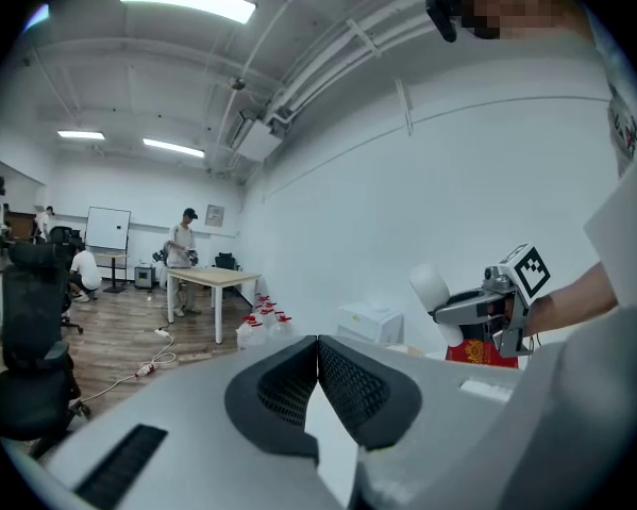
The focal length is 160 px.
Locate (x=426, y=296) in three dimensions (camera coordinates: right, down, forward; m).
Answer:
(0.148, 0.057, 0.192)

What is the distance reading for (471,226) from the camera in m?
0.664

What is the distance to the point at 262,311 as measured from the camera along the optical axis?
66.13 inches

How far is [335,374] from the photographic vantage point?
84 millimetres

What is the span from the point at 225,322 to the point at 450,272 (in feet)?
9.255

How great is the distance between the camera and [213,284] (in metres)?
1.628

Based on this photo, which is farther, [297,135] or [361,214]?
[297,135]

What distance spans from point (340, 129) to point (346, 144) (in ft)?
0.894

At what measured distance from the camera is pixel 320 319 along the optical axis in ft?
4.923

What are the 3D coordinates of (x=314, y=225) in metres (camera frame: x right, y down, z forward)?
(-0.045, -0.315, 1.685)

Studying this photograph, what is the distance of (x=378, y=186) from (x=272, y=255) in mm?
1775

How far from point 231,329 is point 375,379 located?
2568mm

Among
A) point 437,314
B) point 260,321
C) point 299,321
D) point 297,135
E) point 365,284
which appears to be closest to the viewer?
point 437,314

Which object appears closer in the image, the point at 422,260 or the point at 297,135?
the point at 422,260

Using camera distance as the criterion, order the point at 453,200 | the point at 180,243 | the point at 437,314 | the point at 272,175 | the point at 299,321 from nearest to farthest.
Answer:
the point at 437,314 < the point at 453,200 < the point at 299,321 < the point at 180,243 < the point at 272,175

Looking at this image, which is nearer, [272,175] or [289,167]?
[289,167]

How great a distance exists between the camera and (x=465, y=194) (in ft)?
2.248

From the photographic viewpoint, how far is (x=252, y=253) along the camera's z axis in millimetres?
3097

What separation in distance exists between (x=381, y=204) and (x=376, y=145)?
1.793 ft

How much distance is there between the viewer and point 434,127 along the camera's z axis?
0.787 m

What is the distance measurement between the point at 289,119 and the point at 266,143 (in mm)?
747

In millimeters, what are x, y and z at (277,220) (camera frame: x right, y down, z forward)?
(-628, -515, 2376)

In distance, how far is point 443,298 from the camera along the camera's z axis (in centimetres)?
18.7
